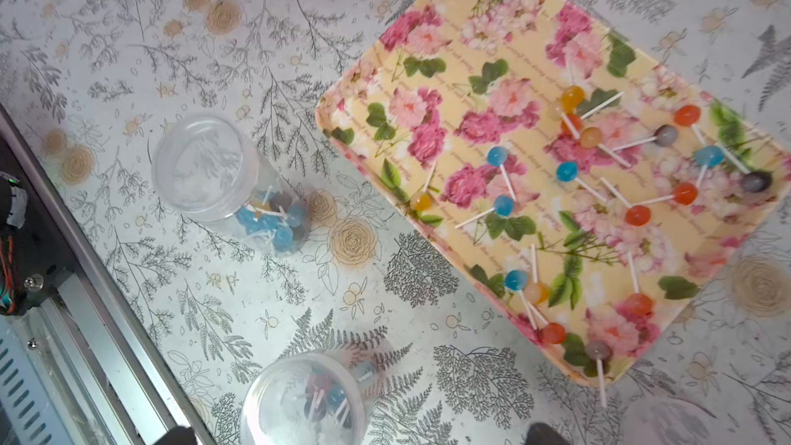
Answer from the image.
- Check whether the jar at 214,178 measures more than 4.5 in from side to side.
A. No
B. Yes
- A
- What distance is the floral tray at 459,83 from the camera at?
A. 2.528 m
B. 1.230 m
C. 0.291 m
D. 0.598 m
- C
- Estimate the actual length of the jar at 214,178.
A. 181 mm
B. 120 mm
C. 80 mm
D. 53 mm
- B
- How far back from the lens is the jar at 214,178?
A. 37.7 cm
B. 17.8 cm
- B
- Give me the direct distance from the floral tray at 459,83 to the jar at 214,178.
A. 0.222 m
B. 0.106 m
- A
